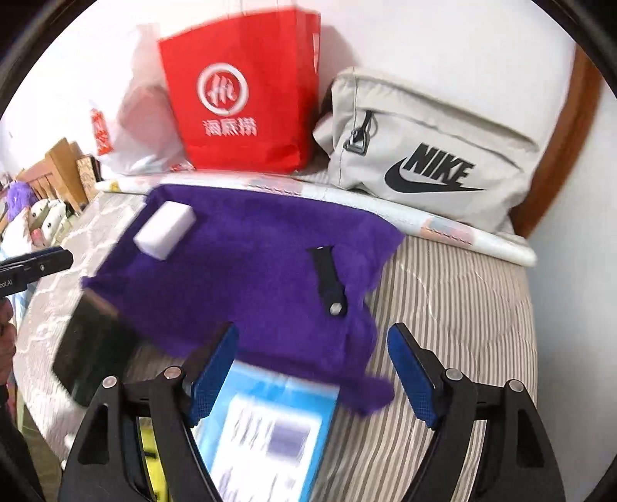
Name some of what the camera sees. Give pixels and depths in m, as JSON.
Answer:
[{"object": "grey fabric bag", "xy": [428, 155], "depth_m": 0.252}, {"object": "blue packet", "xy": [270, 429], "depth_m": 0.132}]

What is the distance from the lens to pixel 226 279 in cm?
26.3

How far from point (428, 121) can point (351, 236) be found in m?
0.184

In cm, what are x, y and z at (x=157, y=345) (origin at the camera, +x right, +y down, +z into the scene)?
(-15.8, 8.4, 19.3)

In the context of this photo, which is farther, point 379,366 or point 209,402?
point 379,366

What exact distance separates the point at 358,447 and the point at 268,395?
0.110 m

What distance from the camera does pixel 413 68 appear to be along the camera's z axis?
10.54 inches

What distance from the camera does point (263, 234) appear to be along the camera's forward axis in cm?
30.0

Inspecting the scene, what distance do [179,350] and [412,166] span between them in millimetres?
334

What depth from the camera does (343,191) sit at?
30.4cm

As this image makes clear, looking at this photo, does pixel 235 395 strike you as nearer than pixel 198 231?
Yes

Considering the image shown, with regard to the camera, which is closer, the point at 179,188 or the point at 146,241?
the point at 146,241

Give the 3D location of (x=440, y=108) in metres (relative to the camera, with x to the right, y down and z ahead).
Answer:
(0.164, -0.198, 0.225)

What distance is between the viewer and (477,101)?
271 millimetres

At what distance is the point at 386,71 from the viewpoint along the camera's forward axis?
0.936 feet

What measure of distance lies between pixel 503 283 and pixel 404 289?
6.87 inches

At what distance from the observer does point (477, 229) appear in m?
0.278

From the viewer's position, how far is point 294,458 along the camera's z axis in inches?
4.72
